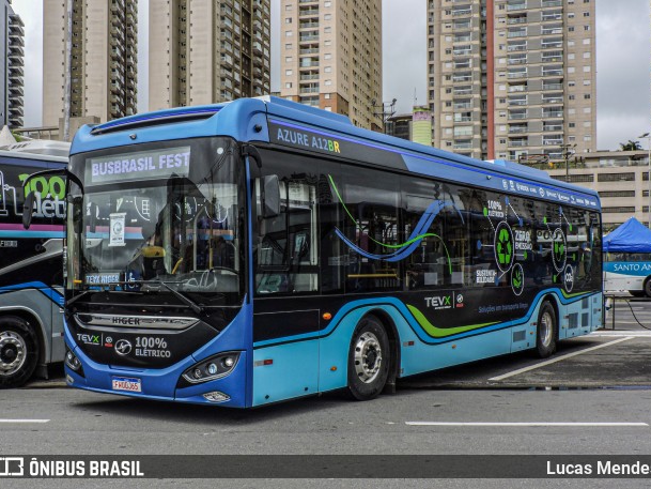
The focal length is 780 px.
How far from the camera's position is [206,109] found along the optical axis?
7.81 metres

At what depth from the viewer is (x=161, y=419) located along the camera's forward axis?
8004 millimetres

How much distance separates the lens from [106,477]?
5.71 m

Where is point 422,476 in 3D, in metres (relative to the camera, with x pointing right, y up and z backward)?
(0.72, -1.71, -5.74)

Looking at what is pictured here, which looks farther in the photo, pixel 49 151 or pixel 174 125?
pixel 49 151

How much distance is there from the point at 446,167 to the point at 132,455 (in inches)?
259

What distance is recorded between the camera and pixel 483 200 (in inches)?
478

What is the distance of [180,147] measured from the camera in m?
7.75

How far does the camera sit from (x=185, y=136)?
25.4 ft

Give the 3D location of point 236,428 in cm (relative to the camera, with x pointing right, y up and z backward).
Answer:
(-87, -179, -759)

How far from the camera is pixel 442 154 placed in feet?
36.9

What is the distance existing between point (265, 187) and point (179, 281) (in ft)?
4.10

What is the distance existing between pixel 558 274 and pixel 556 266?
0.18m

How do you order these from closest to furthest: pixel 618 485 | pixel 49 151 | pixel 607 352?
pixel 618 485 < pixel 49 151 < pixel 607 352

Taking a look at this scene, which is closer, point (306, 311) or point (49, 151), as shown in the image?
point (306, 311)

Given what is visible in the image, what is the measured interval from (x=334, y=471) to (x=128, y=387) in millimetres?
2830

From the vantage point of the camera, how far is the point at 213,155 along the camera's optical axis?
298 inches

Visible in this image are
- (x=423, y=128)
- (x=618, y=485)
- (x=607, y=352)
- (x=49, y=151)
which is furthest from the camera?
(x=423, y=128)

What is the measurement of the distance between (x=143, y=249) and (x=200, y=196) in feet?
2.69

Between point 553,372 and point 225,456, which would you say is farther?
point 553,372

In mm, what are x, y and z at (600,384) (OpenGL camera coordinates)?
(3860, -1967, -10938)

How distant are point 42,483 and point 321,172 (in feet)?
14.6

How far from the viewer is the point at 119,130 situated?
27.5ft
